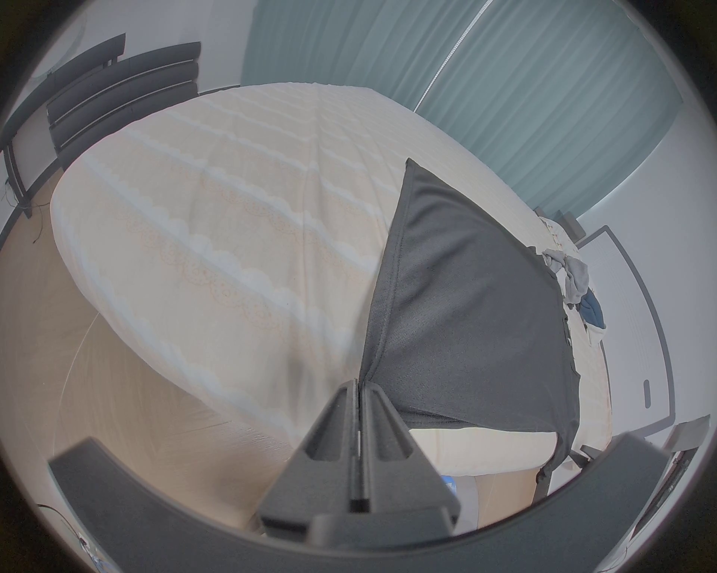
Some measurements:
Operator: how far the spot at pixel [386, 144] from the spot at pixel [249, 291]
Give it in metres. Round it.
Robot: 0.41 m.
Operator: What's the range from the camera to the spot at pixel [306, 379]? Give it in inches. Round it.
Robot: 5 in.
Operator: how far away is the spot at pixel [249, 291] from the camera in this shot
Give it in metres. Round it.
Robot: 0.12 m.
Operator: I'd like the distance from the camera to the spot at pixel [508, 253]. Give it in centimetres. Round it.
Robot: 32 cm.
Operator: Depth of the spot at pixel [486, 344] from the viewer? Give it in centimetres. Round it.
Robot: 18 cm.
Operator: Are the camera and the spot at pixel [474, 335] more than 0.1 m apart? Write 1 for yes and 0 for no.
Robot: 1
